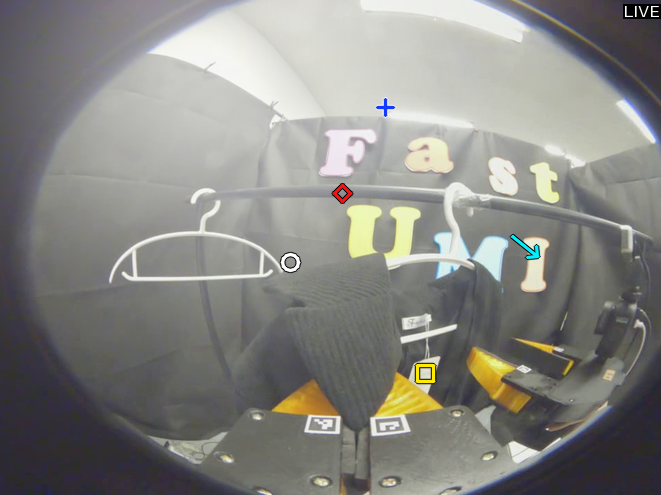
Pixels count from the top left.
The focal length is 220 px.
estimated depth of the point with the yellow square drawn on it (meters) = 0.24
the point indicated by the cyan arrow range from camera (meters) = 0.71
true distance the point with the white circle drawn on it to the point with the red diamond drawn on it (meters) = 0.78
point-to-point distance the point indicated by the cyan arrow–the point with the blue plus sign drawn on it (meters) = 2.89
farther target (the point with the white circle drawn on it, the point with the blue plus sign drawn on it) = point with the blue plus sign drawn on it
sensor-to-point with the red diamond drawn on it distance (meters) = 0.29
